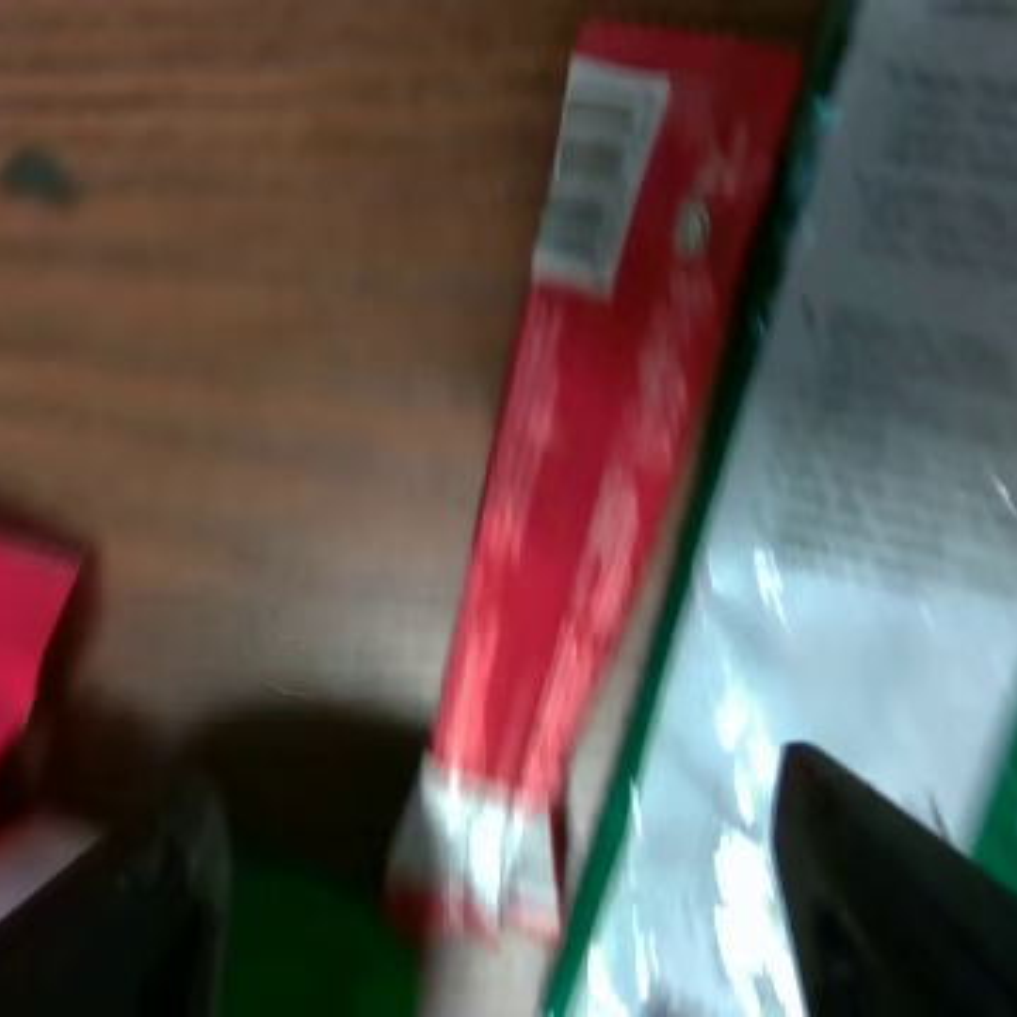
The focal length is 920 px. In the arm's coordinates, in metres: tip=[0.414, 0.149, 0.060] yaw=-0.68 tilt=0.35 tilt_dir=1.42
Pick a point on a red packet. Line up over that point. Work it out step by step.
Red packet: pixel (676, 97)
Spot straight below the gripper: (540, 678)
Error right in the image ~ 0.020 m
Error up in the image ~ 0.090 m
Image right, in the arm's axes = (cos(yaw), sin(yaw)) = (cos(-0.68), sin(-0.68)) = (0.778, -0.629)
Image up, in the arm's axes = (-sin(yaw), cos(yaw)) = (0.629, 0.778)
Move = error right * image right + error up * image up = 0.020 * (0.778, -0.629) + 0.090 * (0.629, 0.778) = (0.072, 0.057) m
Target = tip + move = (0.414, 0.149) + (0.072, 0.057) = (0.486, 0.206) m
Length of the move = sqrt(0.072**2 + 0.057**2) = 0.092 m
Lined up before the move (within 0.02 m)? 0.092 >= 0.02, so no
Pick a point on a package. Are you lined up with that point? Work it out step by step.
Package: pixel (928, 577)
Spot straight below the gripper: (540, 678)
Error right in the image ~ 0.058 m
Error up in the image ~ 0.020 m
Image right, in the arm's axes = (cos(yaw), sin(yaw)) = (cos(-0.68), sin(-0.68)) = (0.778, -0.629)
Image up, in the arm's axes = (-sin(yaw), cos(yaw)) = (0.629, 0.778)
Move = error right * image right + error up * image up = 0.058 * (0.778, -0.629) + 0.020 * (0.629, 0.778) = (0.058, -0.021) m
Target = tip + move = (0.414, 0.149) + (0.058, -0.021) = (0.472, 0.128) m
Length of the move = sqrt(0.058**2 + (-0.021)**2) = 0.062 m
Lined up (within 0.02 m)? 0.062 >= 0.02, so no
